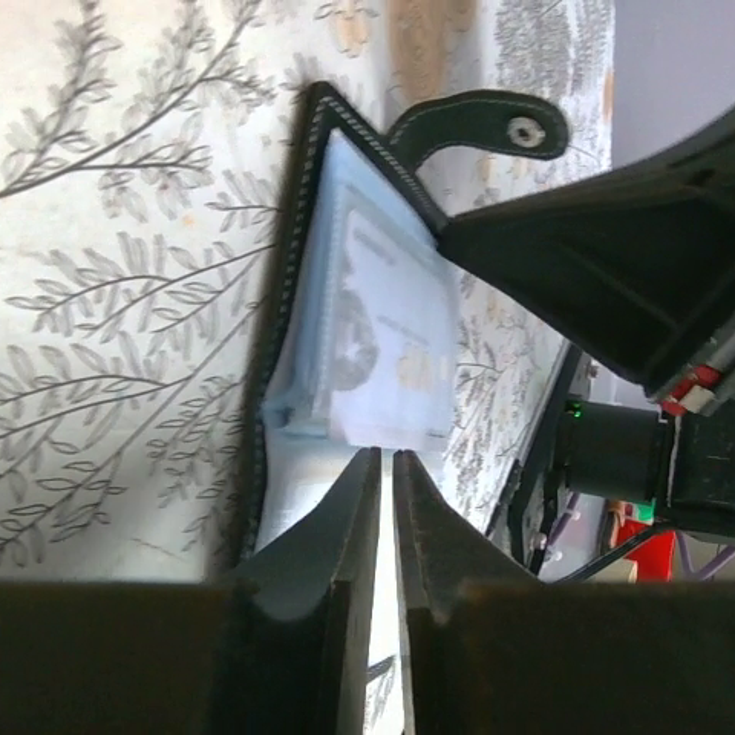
The image puts the card holder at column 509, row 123 at a depth of 0.18 m.
